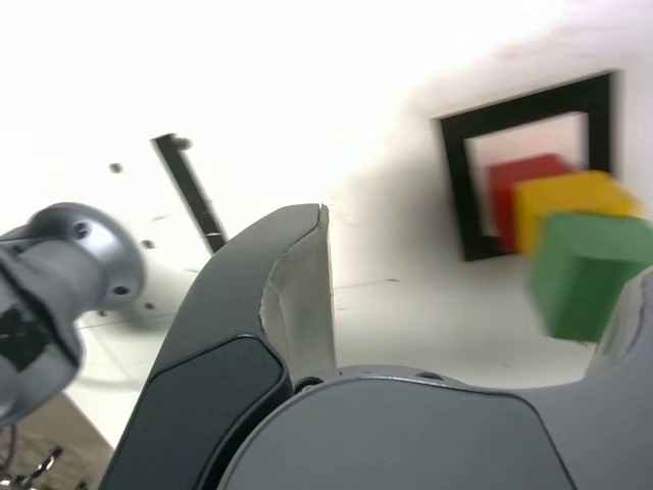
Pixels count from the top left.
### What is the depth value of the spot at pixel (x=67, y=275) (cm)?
29.8 cm

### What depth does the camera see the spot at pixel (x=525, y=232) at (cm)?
20.4 cm

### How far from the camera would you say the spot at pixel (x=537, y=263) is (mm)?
182 mm

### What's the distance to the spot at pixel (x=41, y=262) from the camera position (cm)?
29.1 cm

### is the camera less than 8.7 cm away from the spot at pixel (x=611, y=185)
No

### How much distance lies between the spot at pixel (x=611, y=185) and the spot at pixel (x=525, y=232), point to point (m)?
0.043 m

